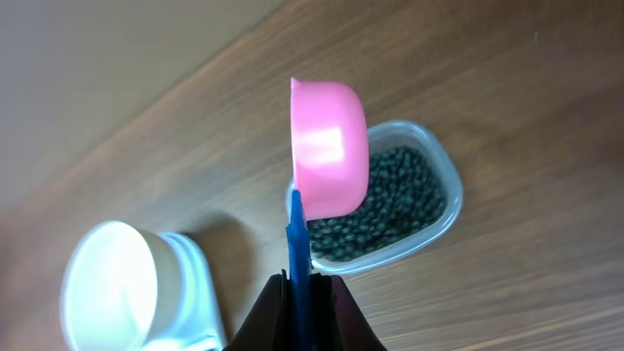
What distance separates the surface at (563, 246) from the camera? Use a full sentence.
The photo places the surface at (563, 246) at a depth of 28.4 centimetres.
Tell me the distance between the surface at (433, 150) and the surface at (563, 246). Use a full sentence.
A string stretched from the surface at (433, 150) to the surface at (563, 246) would measure 14.8 centimetres.
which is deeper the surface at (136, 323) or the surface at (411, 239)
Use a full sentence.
Seen from the camera, of the surface at (136, 323) and the surface at (411, 239) the further one is the surface at (136, 323).
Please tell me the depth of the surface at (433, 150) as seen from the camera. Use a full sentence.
From the lens, the surface at (433, 150) is about 27.9 centimetres away.
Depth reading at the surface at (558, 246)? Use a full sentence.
The camera is separated from the surface at (558, 246) by 28.5 centimetres.
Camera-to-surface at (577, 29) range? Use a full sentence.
From the viewpoint of this photo, the surface at (577, 29) is 31.4 centimetres away.
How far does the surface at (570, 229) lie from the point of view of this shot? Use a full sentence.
Relative to the camera, the surface at (570, 229) sits at a depth of 28.4 centimetres.
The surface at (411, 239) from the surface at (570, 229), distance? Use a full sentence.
The Euclidean distance from the surface at (411, 239) to the surface at (570, 229) measures 14.9 centimetres.
